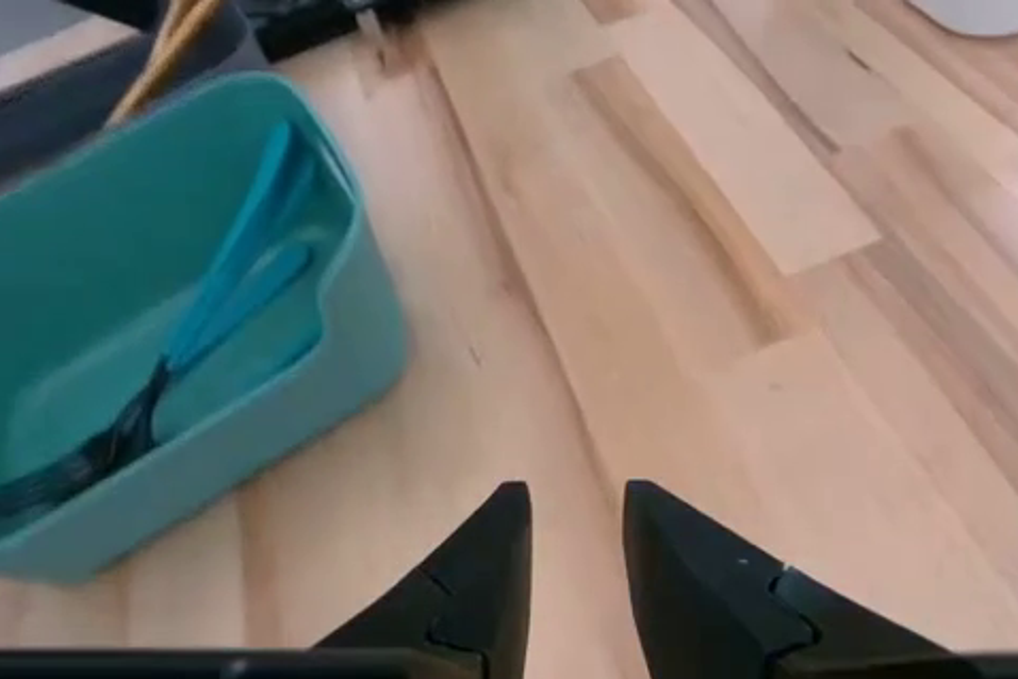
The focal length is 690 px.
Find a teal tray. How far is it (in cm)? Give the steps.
Position in the image: (7, 322)
Edges: (2, 196), (184, 518)
Apparent size = sqrt((184 - 2)^2 + (518 - 196)^2) = 370 px
Physical size ≈ 15.3 cm
Depth = focal length * physical size / apparent size = 690 * 15.3 / 370 = 28.5 cm
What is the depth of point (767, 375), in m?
0.247
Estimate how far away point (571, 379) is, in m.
0.265
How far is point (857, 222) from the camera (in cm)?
27.3
